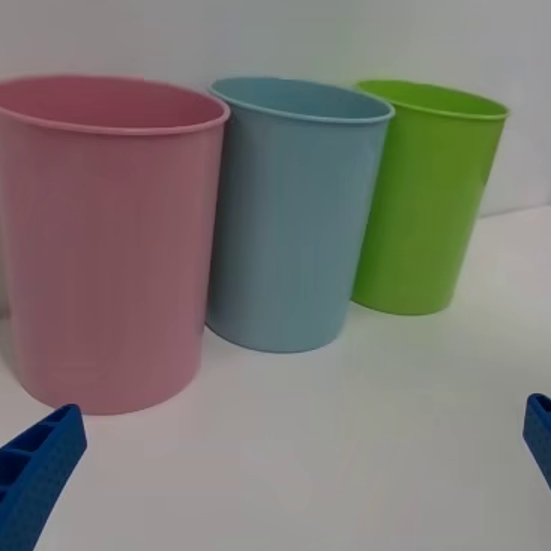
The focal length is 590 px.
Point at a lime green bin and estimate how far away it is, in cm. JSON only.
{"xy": [436, 165], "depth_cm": 56.7}
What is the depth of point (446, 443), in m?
0.467
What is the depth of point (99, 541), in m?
0.347
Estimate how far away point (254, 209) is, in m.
0.489
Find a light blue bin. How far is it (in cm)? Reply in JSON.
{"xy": [296, 182], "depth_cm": 47.2}
